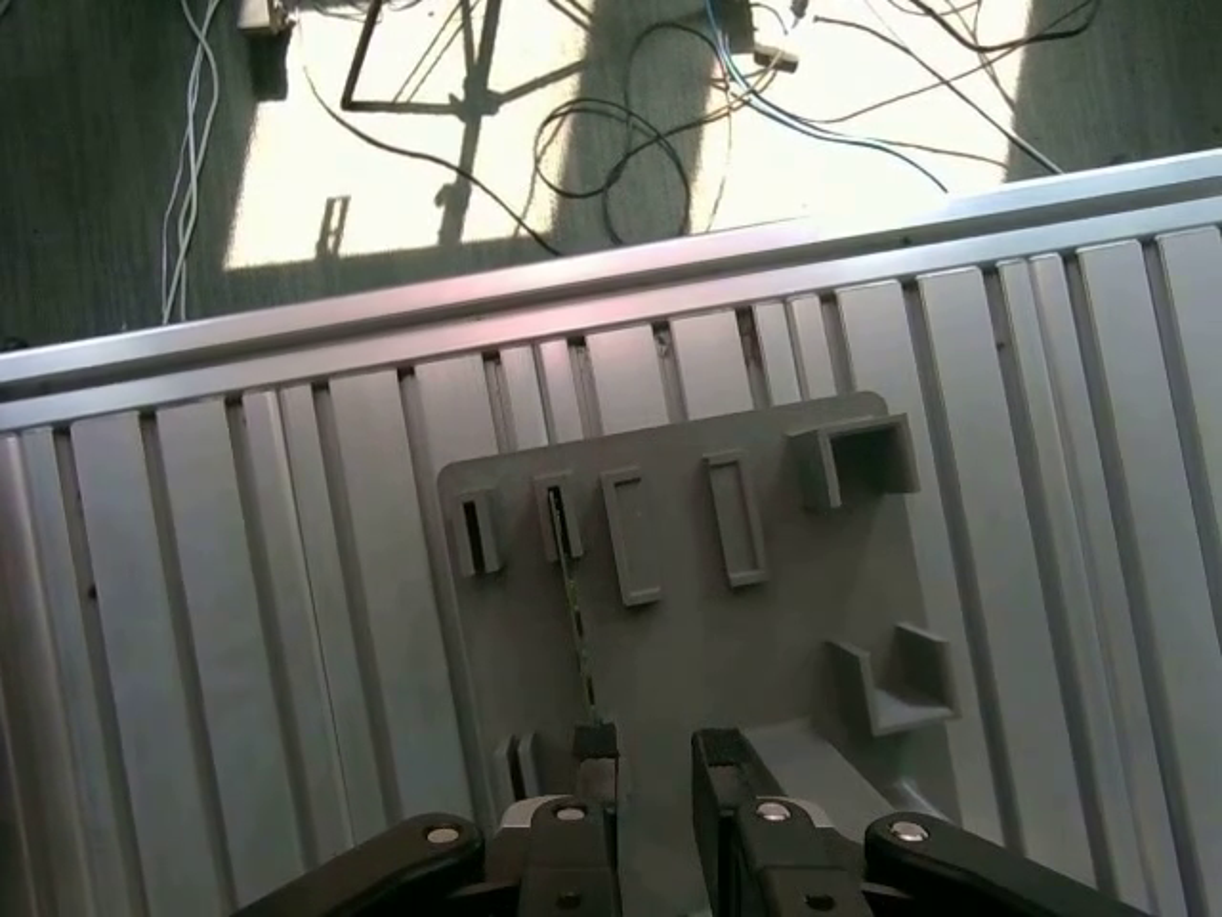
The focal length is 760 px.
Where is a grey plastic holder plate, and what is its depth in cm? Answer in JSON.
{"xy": [718, 587], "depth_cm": 33.8}
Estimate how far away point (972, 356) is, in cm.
35.3
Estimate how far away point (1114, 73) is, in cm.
123.4
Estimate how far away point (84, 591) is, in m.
0.34
